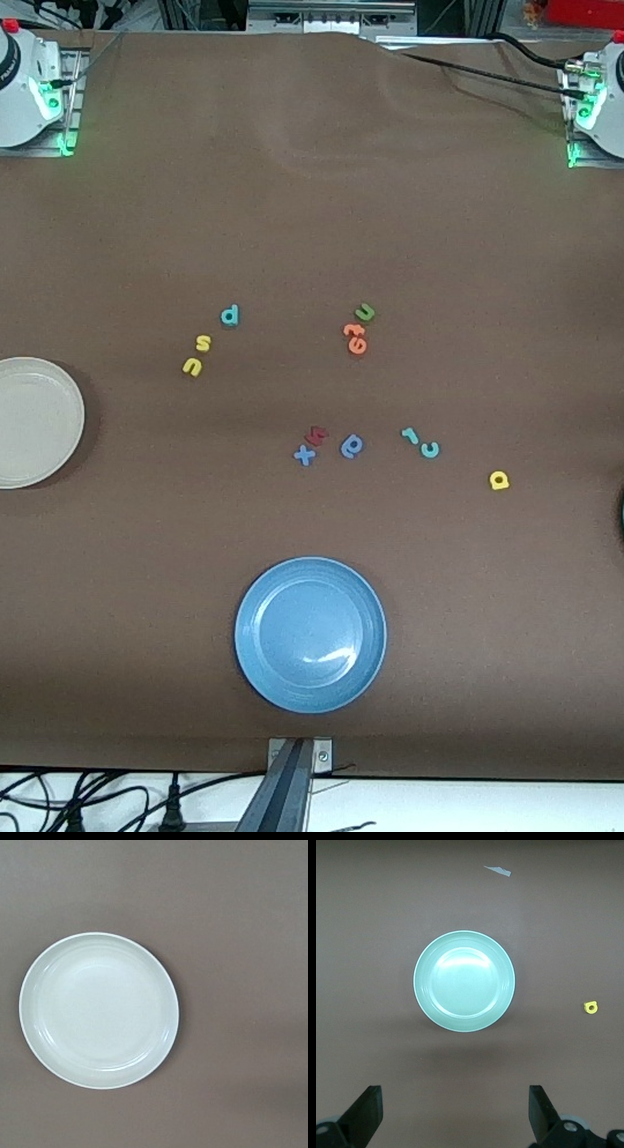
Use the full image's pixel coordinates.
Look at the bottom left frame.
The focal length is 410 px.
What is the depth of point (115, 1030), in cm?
53.4
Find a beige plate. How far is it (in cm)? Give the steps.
Pixel: (99, 1009)
Endpoints: (19, 1010), (178, 1010)
Span in the image = 178 − 19 = 159 px
Actual span ≈ 19.9 cm
Distance = focal length × actual span / span in the image = 410 × 19.9 / 159 = 51.3 cm
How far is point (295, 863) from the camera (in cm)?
48.5
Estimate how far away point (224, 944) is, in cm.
51.0
